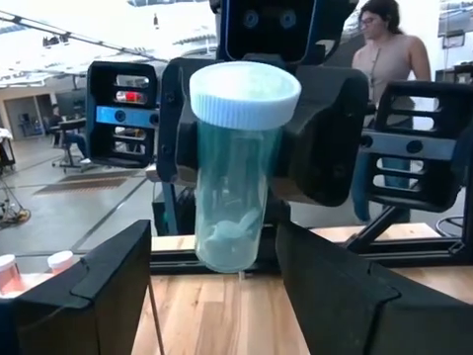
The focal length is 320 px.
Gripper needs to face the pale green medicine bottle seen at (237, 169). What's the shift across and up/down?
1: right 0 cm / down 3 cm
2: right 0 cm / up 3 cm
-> 2
